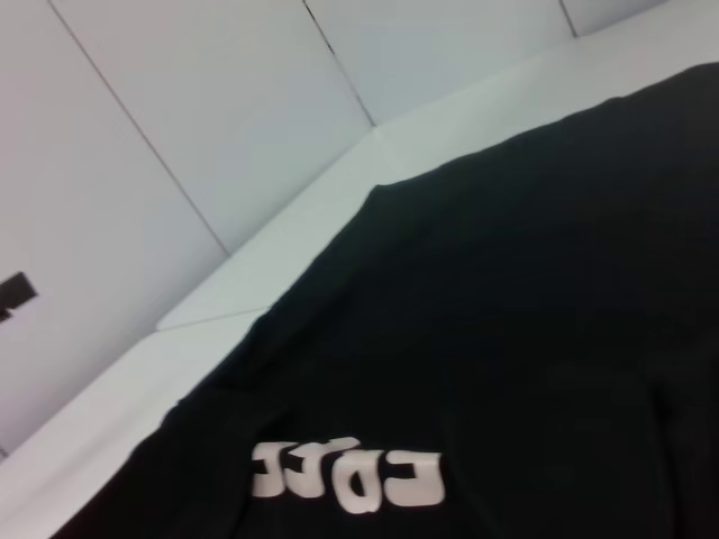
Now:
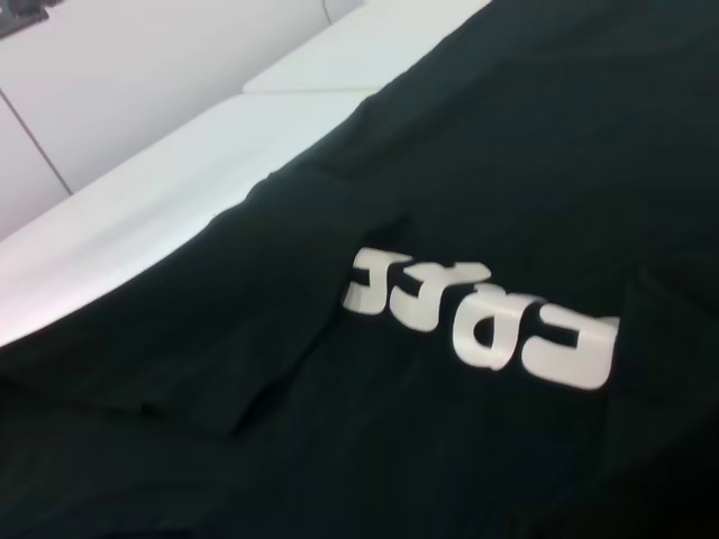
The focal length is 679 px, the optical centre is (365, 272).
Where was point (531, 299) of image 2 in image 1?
[382, 450]
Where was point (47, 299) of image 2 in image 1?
out of view
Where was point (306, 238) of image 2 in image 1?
[214, 446]
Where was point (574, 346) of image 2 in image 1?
[415, 475]
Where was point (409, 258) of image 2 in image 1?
[294, 443]
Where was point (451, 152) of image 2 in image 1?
[325, 349]
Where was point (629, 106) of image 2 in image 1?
[446, 289]
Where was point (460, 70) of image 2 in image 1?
[328, 281]
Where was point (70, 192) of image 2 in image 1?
[5, 454]
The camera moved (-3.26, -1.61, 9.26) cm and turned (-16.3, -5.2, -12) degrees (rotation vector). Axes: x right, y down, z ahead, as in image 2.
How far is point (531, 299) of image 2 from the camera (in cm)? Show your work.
In image 1: (382, 450)
Lens distortion: small
Without the rotation = (382, 450) rotated by (16.3, 5.2, 12) degrees = (426, 261)
Disparity in x = 426 - 531 = -105 px
Pixels from centre = 426 - 365 = 61 px
Depth = (focal length * move right - pixels from centre * move ahead) / disparity = (679 * (-3.26) - 61 * 9.26) / (-105) = (-2213.54 - 564.86) / (-105) = -2778.4 / (-105) = 26.5 cm
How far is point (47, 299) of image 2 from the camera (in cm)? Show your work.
In image 1: out of view, so can't triangulate
Depth by eye ~ 50.1 cm
